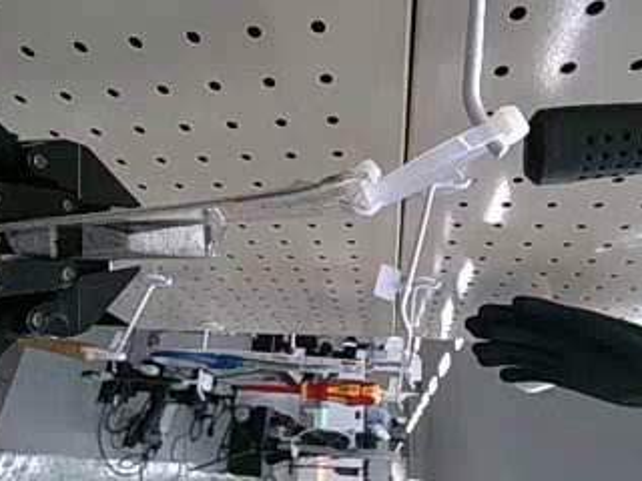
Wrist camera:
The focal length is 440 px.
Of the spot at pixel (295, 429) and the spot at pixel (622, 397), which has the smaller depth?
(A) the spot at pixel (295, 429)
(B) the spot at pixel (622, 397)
(B)
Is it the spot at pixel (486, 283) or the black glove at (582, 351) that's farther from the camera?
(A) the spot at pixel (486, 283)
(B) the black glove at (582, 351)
(A)
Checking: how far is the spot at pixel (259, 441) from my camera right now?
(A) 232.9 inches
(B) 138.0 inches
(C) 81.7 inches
(B)
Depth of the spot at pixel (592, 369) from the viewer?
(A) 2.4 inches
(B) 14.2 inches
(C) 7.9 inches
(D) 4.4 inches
(B)
